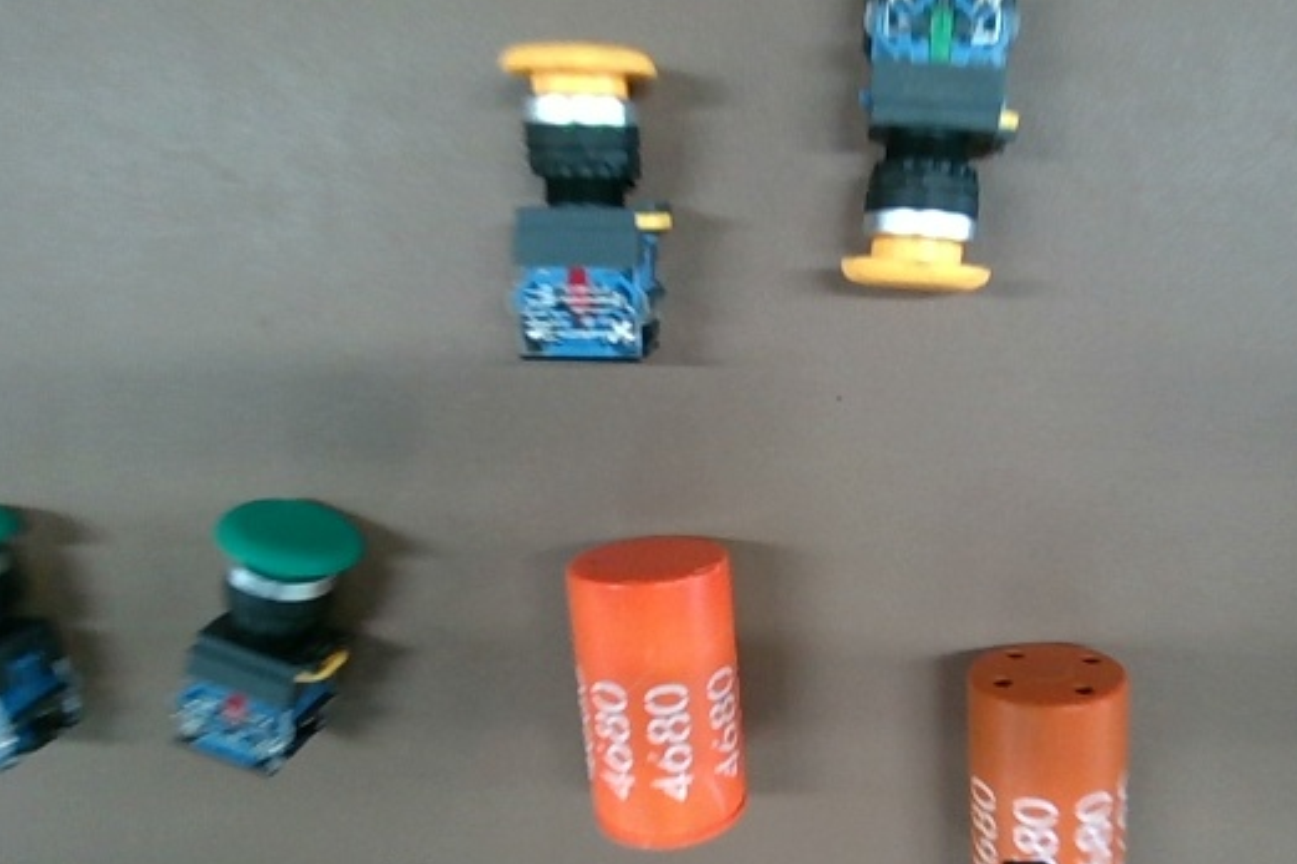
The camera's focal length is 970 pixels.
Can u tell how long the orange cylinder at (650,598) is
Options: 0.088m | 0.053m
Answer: 0.088m
